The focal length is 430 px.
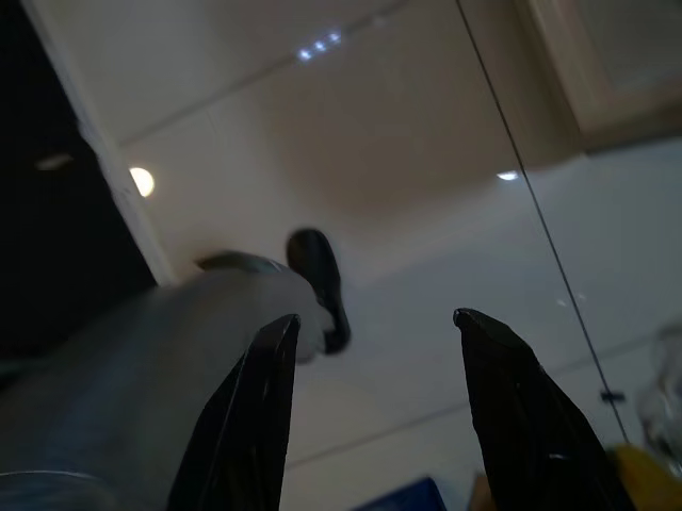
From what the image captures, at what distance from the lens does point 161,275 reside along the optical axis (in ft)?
2.250

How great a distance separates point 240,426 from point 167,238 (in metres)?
0.662

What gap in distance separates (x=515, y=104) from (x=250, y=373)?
2.083 feet

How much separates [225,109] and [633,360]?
0.724m

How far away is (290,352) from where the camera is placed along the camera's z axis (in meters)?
0.100

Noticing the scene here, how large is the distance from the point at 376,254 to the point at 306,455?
13.86 inches

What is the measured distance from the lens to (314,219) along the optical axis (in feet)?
2.160

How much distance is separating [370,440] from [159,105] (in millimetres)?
626

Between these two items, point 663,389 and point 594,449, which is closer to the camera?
point 594,449

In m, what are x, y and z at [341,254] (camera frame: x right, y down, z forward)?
(-0.001, 0.010, 0.660)

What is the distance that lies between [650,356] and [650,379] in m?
0.037

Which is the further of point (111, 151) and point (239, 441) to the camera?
point (111, 151)

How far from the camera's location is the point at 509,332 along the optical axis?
9.6 cm

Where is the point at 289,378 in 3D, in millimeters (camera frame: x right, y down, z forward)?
(-12, 30, 98)

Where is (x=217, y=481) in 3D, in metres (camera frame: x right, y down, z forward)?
(-0.019, 0.036, 0.066)

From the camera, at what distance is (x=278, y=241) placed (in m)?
0.666

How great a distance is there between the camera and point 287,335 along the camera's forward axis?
9.9 cm

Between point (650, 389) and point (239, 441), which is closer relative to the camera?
point (239, 441)

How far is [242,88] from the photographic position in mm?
644

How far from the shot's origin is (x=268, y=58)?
24.92 inches

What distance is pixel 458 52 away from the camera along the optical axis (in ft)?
2.007
